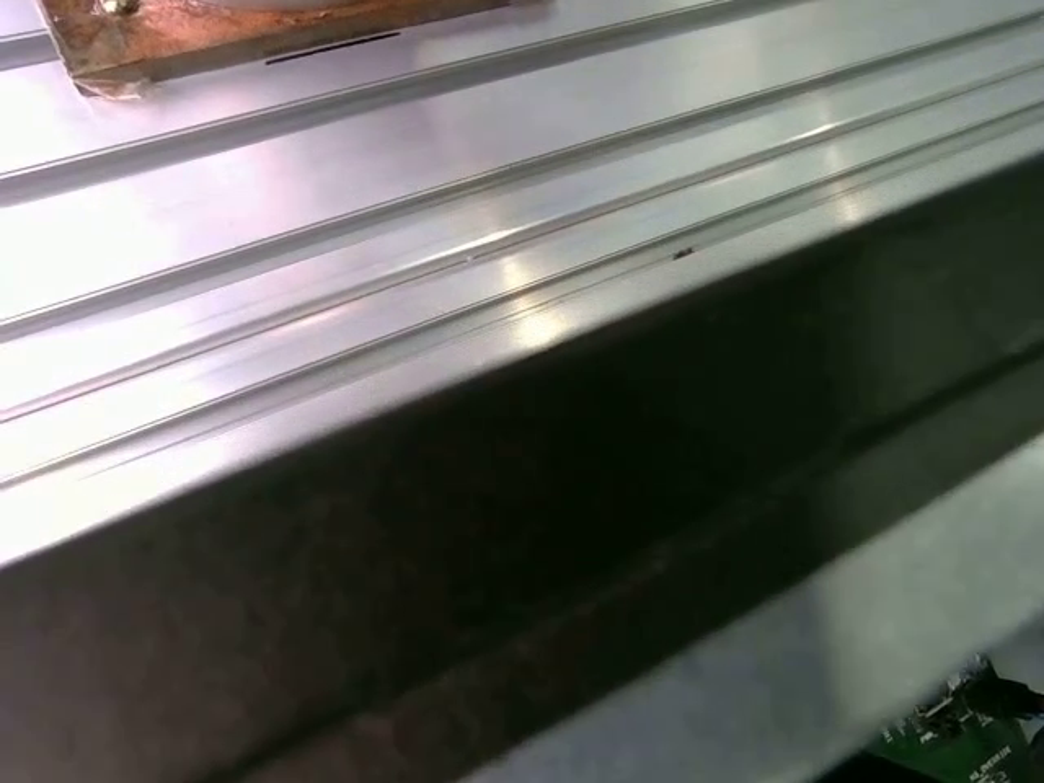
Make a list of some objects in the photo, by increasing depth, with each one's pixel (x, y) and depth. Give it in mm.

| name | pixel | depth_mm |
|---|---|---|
| copper plate | [165, 39] | 184 |
| green circuit board | [945, 741] | 193 |

